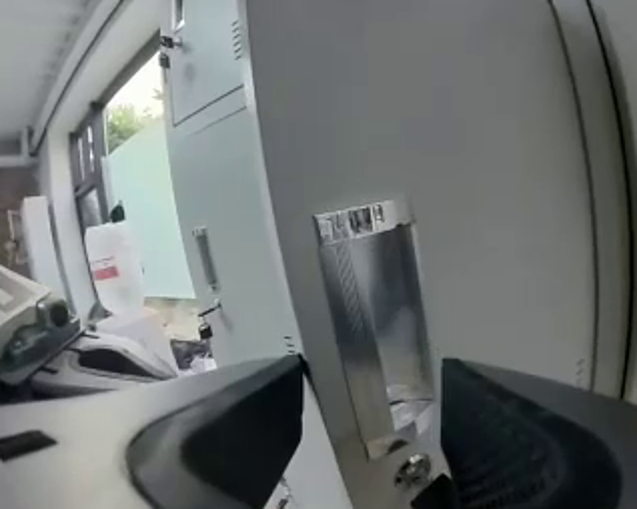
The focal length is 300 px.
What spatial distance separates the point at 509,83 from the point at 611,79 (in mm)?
150

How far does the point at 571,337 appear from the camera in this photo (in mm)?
157

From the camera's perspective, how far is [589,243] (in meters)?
0.19

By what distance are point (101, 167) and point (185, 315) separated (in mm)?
1690

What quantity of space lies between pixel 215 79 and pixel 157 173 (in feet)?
6.28

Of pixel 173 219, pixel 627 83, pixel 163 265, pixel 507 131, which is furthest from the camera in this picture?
pixel 163 265

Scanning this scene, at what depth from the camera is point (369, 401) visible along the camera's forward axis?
0.343ft

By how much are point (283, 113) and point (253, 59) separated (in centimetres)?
2.0

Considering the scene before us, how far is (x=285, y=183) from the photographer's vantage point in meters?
0.09

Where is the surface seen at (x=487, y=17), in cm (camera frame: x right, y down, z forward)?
(8.3, -12.0, 11.0)

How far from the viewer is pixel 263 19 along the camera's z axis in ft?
0.28

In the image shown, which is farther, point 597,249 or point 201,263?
point 201,263

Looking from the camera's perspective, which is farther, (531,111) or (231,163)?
(231,163)

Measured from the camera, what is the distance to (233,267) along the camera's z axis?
0.46 m

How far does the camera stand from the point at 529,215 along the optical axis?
13.0 centimetres

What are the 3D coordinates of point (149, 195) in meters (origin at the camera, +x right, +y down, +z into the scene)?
(-1.273, -0.409, 2.149)

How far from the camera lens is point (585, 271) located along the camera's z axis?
0.633 ft

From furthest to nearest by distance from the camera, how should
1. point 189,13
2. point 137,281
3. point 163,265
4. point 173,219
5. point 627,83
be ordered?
1. point 163,265
2. point 173,219
3. point 137,281
4. point 189,13
5. point 627,83

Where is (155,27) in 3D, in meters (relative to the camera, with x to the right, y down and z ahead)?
(-1.169, -1.472, 1.636)

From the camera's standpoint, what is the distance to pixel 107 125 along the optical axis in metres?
2.50

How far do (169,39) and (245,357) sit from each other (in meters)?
0.55

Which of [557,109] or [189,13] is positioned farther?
[189,13]

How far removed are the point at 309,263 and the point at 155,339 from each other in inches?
71.62
